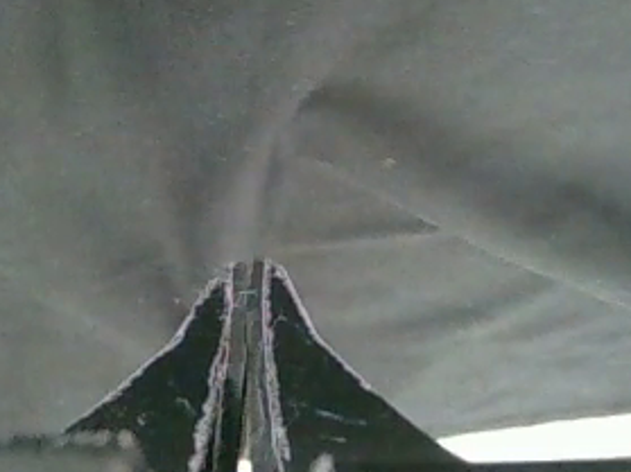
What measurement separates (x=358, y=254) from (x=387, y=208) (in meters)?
0.018

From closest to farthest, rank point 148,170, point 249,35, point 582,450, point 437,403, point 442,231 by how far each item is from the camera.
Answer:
point 249,35 < point 148,170 < point 442,231 < point 437,403 < point 582,450

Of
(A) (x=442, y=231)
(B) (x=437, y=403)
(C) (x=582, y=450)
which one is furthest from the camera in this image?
(C) (x=582, y=450)

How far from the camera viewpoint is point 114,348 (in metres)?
0.238

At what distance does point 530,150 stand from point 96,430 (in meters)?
0.146

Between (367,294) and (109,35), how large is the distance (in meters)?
0.111

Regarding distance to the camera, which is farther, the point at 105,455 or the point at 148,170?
the point at 148,170

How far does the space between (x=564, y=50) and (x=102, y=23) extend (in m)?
0.093

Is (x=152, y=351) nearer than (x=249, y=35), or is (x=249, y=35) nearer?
(x=249, y=35)

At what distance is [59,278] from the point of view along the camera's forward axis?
8.27 inches

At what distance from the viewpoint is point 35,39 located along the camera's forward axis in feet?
0.506

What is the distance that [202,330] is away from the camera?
11.3cm

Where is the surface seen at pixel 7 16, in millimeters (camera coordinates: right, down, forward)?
(-54, -38, 150)

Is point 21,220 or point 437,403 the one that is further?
point 437,403

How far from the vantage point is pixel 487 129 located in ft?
0.645

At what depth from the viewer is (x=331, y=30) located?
0.548 ft

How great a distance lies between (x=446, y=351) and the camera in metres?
0.276

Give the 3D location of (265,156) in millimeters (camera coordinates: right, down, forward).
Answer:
(-11, -17, 191)

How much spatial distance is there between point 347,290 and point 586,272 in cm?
6.6

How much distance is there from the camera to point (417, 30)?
6.75 inches

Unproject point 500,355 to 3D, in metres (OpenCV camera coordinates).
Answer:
(0.058, 0.037, 0.286)

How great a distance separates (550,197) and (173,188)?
93 millimetres

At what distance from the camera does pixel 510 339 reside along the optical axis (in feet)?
0.914
